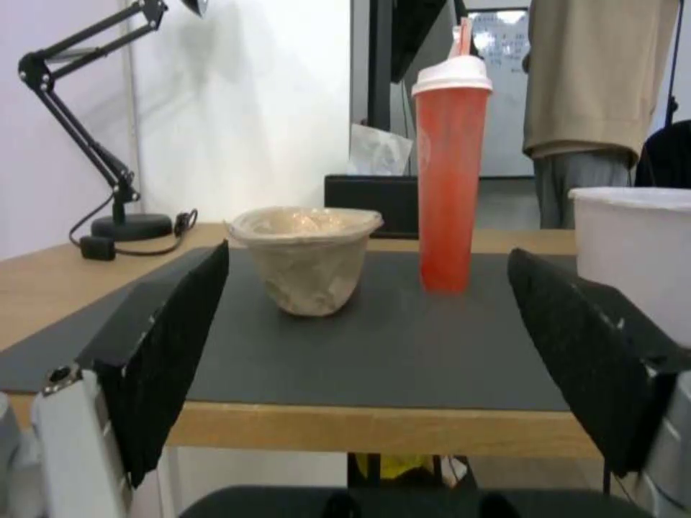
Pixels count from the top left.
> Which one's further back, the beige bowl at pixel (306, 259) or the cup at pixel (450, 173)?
The cup, I'd say.
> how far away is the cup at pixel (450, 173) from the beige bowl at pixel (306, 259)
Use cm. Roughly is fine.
~18 cm
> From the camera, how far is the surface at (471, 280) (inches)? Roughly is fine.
Roughly 18 in.
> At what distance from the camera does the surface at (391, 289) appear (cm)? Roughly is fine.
The depth is 42 cm.
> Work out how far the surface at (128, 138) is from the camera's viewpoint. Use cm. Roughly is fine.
I'd say 83 cm.
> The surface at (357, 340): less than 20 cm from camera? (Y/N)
N
